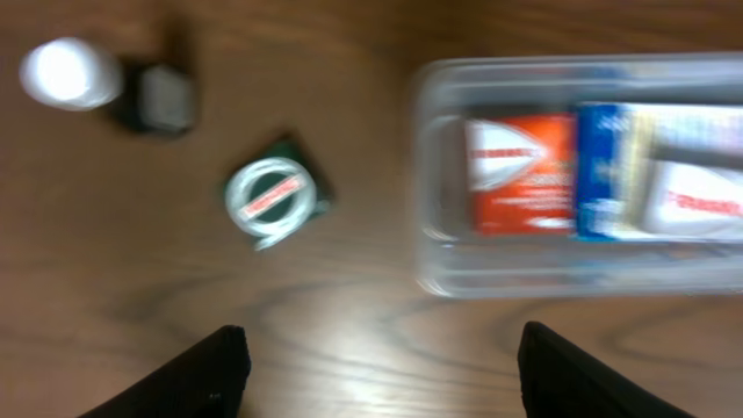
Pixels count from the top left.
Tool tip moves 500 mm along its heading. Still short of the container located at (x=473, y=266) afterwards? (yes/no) no
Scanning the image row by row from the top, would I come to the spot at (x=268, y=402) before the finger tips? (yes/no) no
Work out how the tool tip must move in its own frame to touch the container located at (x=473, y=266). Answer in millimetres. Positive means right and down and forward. [82, 109, 190]
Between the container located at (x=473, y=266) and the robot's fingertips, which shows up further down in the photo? the robot's fingertips
